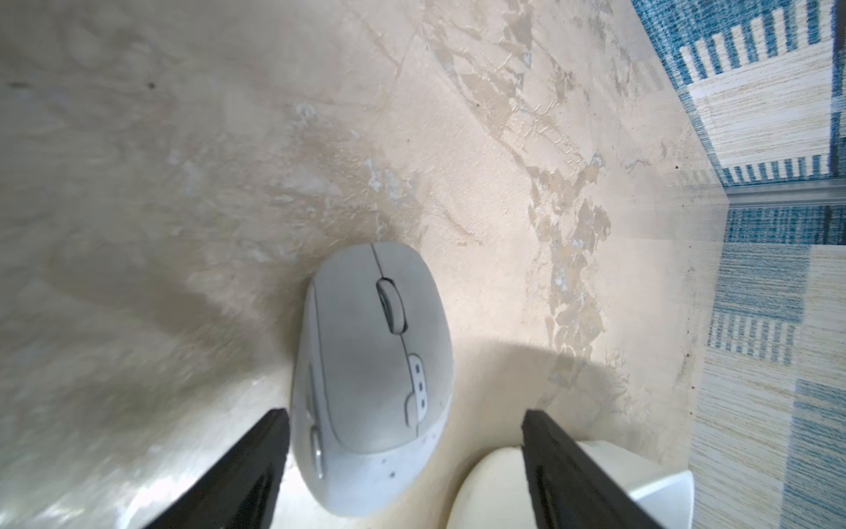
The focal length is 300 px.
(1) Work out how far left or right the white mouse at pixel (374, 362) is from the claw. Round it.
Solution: 1 cm to the left
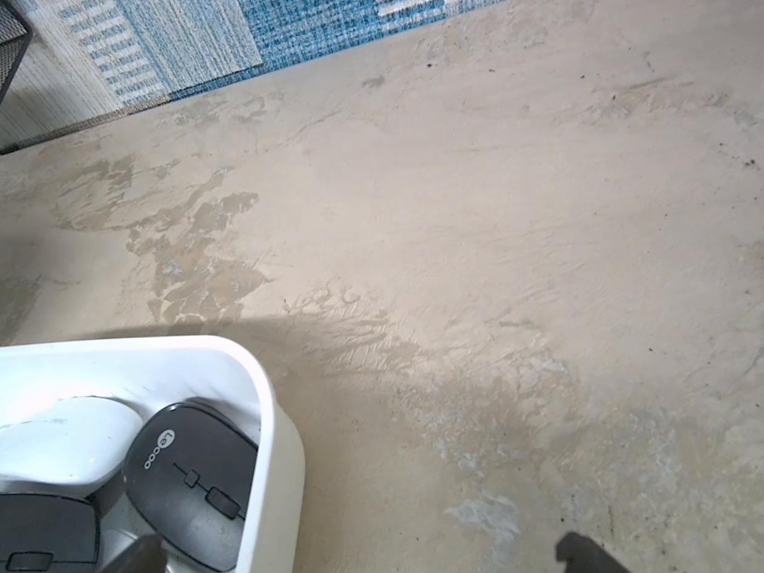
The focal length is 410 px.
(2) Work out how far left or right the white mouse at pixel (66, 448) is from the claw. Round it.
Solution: 17 cm to the left
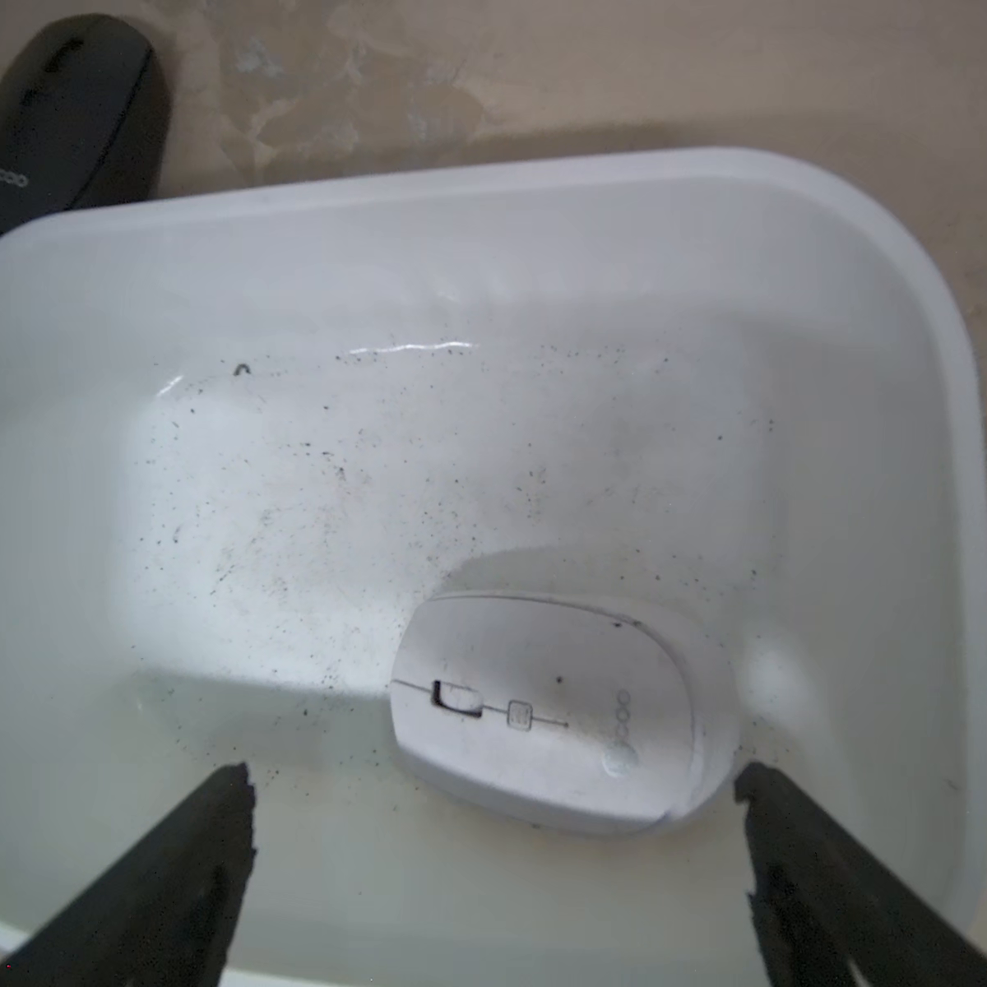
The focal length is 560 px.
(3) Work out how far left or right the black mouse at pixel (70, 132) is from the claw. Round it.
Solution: 15 cm to the left
